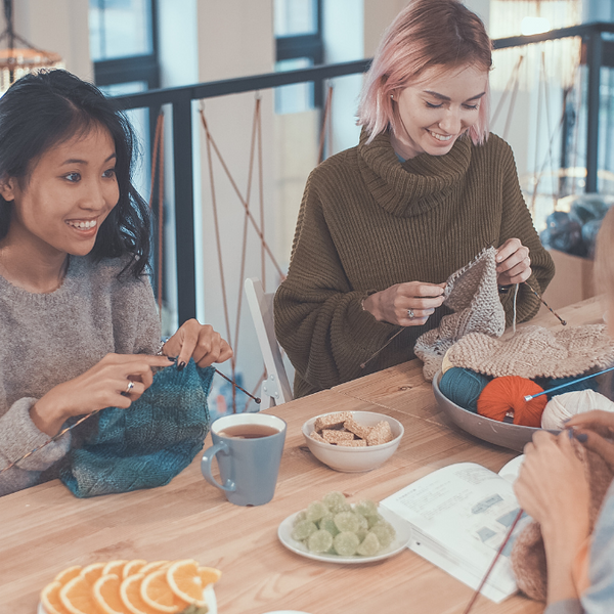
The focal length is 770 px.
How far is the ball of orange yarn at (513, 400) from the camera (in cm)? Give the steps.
Endpoints: (481, 391), (544, 407)
Actual size ≈ 8.8 cm
Apparent size = √((544 - 481)² + (407 - 391)²) = 65 px
Distance from the camera = focal length · actual size / apparent size = 770 · 8.8 / 65 = 104.2 cm
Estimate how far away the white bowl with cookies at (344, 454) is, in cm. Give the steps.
Endpoints: (302, 431), (404, 431)
Actual size ≈ 13.1 cm
Apparent size = 404 - 302 = 102 px
Distance from the camera = focal length · actual size / apparent size = 770 · 13.1 / 102 = 98.9 cm
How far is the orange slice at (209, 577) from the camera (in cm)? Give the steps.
Endpoints: (197, 572), (221, 572)
Actual size ≈ 2.3 cm
Apparent size = 221 - 197 = 24 px
Distance from the camera = focal length · actual size / apparent size = 770 · 2.3 / 24 = 73.8 cm
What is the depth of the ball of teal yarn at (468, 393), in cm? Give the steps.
Endpoints: (441, 378), (480, 394)
Actual size ≈ 6.1 cm
Apparent size = √((480 - 441)² + (394 - 378)²) = 42 px
Distance from the camera = focal length · actual size / apparent size = 770 · 6.1 / 42 = 111.8 cm
